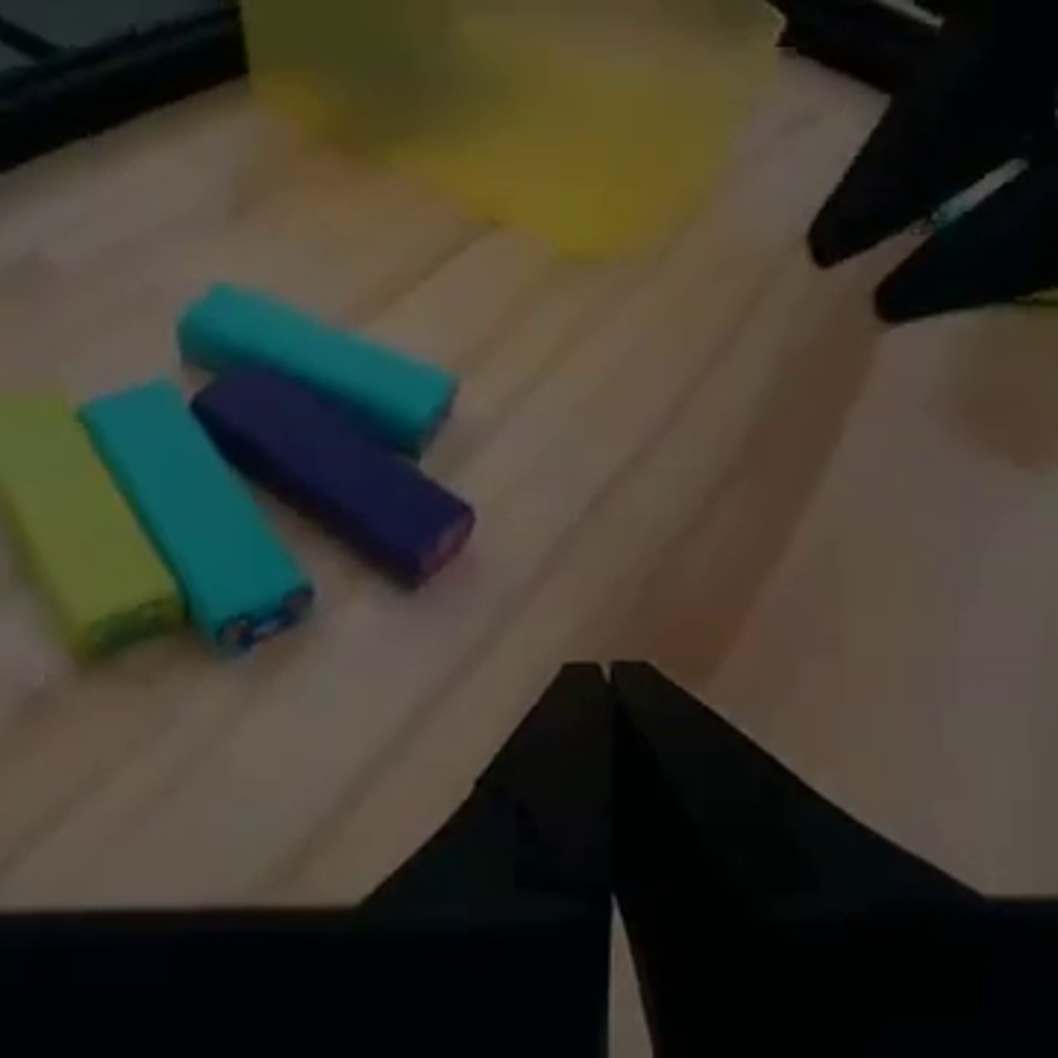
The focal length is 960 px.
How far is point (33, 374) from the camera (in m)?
0.26
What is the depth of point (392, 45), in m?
0.33
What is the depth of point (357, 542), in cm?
23.4
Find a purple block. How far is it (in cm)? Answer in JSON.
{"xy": [289, 439], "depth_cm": 24.0}
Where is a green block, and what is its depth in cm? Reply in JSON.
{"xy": [107, 583], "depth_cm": 20.3}
